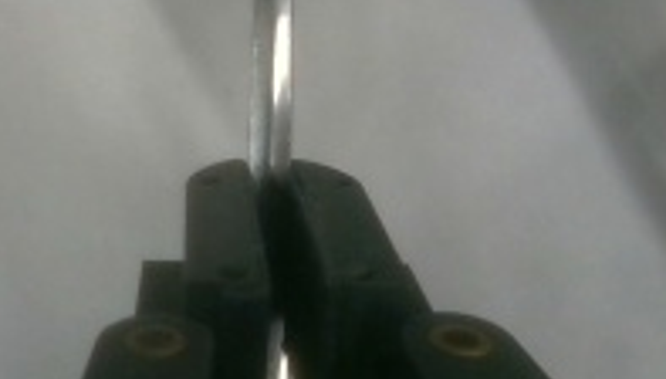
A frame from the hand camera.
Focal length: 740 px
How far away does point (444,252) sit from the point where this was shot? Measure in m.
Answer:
Maybe 0.149 m.
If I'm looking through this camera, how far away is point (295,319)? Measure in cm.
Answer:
Depth: 8.6 cm.
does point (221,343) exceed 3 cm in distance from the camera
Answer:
yes
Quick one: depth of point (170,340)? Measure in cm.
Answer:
Point (170,340) sits about 6.8 cm away.
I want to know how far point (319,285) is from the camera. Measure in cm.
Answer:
Depth: 7.8 cm.
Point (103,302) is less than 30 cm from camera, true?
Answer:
yes
